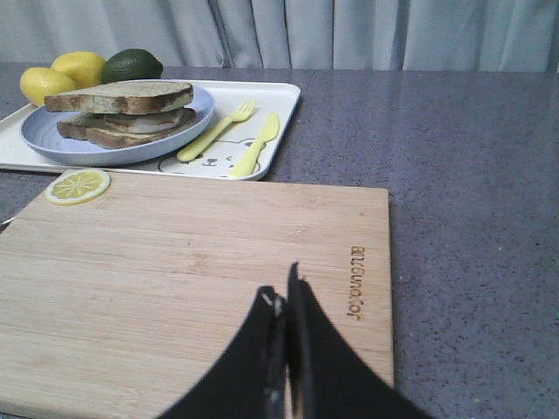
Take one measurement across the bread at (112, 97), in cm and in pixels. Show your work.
True size ~ 16.3 cm
Endpoints: (45, 97), (192, 97)
Size in pixels = 192 - 45 = 147 px
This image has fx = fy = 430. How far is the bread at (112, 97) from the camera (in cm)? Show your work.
Depth = focal length * true size / size in pixels = 430 * 16.3 / 147 = 47.7 cm
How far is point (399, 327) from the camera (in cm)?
29.0
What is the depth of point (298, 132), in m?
0.532
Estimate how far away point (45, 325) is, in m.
0.287
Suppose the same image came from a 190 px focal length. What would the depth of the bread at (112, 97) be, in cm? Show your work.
Depth = focal length * true size / size in pixels = 190 * 16.3 / 147 = 21.1 cm
